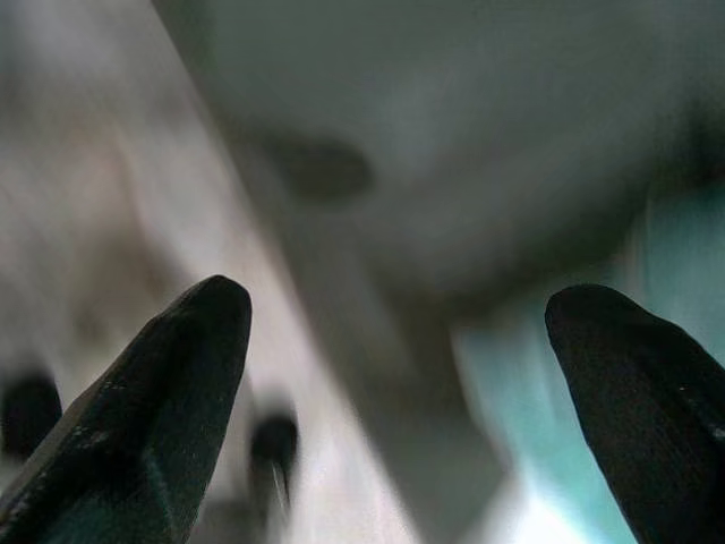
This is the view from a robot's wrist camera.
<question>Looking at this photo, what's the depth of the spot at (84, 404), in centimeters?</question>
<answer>Roughly 6.1 cm</answer>
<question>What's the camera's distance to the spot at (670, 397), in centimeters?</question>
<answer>Roughly 6.3 cm</answer>
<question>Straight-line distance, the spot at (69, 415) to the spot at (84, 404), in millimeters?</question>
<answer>Roughly 2 mm</answer>
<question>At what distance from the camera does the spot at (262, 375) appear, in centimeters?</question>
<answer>Roughly 65.3 cm</answer>
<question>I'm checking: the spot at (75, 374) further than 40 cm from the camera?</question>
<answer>Yes</answer>
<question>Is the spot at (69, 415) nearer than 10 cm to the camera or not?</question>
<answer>Yes</answer>
